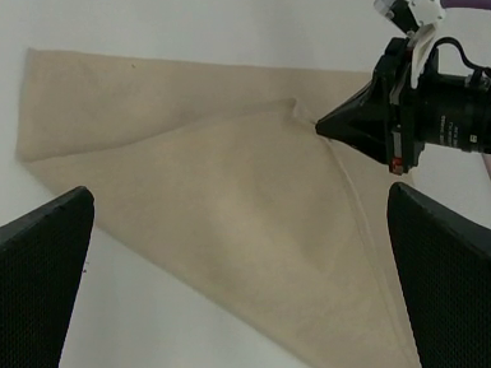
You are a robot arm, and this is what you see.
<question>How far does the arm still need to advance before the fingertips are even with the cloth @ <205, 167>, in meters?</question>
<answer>In the pointing direction, the distance still to close between the jaws and the cloth @ <205, 167> is 0.247 m.</answer>
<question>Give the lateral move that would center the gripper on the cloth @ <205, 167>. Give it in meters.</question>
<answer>To line the gripper up with the cloth @ <205, 167>, it needs to move 0.037 m to the left.</answer>
